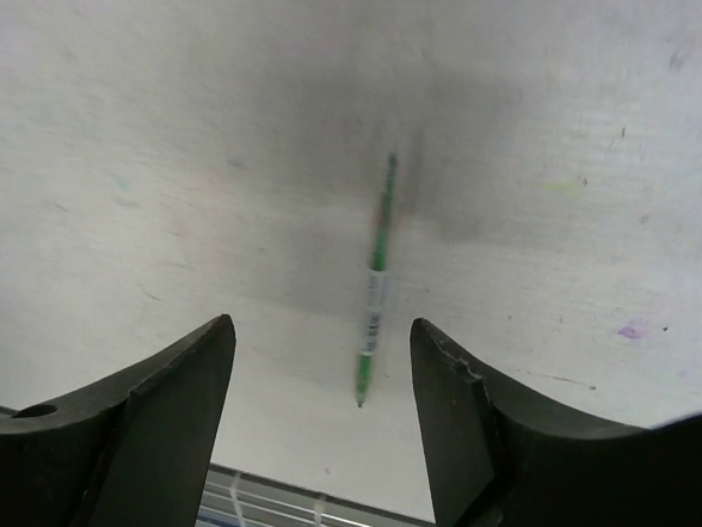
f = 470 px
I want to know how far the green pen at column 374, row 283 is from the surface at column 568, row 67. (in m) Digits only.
0.102
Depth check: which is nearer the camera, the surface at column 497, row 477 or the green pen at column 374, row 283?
surface at column 497, row 477
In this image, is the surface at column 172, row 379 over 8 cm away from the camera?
yes
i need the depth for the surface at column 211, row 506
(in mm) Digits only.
375
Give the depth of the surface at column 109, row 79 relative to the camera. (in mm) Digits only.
167
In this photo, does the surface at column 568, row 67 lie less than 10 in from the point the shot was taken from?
yes
